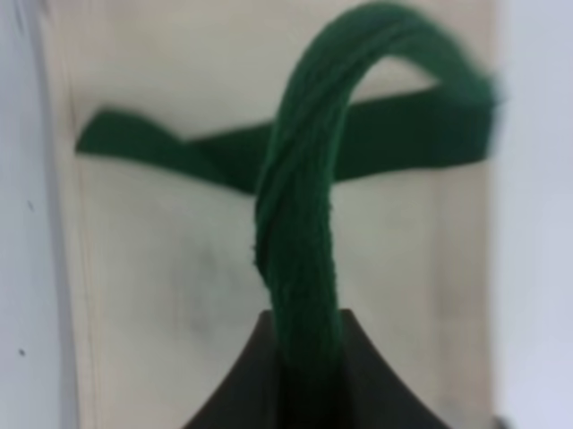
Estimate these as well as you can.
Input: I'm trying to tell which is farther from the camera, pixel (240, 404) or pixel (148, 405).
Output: pixel (148, 405)
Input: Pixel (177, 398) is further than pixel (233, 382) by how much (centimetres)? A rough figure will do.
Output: 21 cm
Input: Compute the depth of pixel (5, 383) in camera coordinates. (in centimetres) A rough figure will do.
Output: 30 cm
